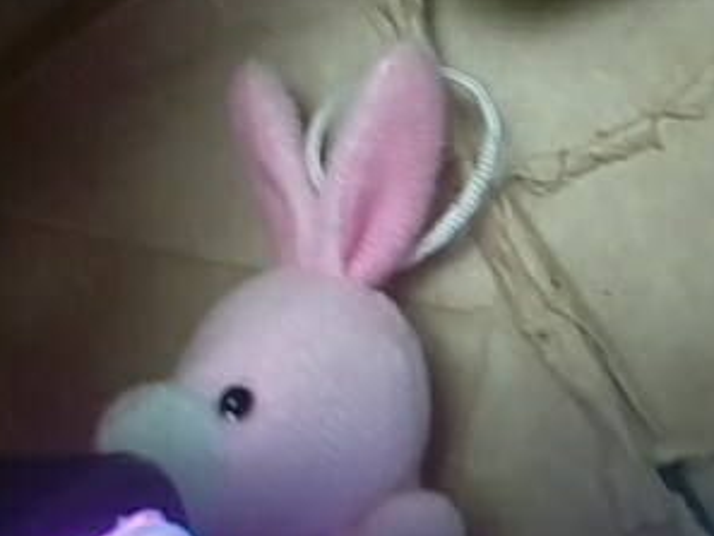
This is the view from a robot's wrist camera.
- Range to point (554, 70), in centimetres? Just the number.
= 12.4
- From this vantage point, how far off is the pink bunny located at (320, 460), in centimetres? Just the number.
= 10.1
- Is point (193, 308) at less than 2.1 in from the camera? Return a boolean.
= false
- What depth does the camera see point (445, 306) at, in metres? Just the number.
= 0.125
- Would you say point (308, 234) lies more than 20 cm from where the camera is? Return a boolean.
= false
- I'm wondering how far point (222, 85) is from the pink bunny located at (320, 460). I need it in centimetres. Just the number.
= 6.5
